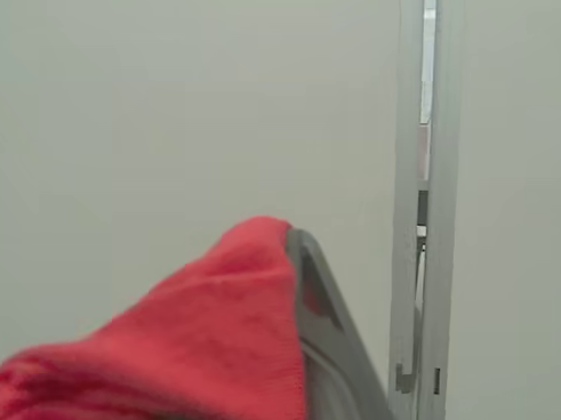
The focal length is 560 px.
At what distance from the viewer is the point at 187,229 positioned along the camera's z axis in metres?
0.764

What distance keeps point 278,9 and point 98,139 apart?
305mm

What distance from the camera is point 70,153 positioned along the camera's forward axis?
2.498ft

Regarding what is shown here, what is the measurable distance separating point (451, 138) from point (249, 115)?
0.902ft

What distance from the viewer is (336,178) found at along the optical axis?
76.5 cm

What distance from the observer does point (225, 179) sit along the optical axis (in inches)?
30.06

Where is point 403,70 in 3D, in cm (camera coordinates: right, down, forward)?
(16.7, -18.9, 76.1)

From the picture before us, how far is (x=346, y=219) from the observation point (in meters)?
0.765

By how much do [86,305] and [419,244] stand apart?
466mm

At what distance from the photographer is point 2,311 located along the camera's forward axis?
764 mm

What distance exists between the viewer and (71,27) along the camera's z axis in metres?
0.759

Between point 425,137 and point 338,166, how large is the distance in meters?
0.124

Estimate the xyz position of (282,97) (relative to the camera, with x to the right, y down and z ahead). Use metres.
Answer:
(0.003, -0.153, 0.763)

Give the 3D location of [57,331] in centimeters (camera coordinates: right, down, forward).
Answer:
(-30.9, 16.9, 76.4)

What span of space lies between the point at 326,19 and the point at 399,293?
0.386 metres

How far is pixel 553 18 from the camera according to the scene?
0.757 metres

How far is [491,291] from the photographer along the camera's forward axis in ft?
2.494

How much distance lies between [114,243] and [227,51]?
0.307 meters
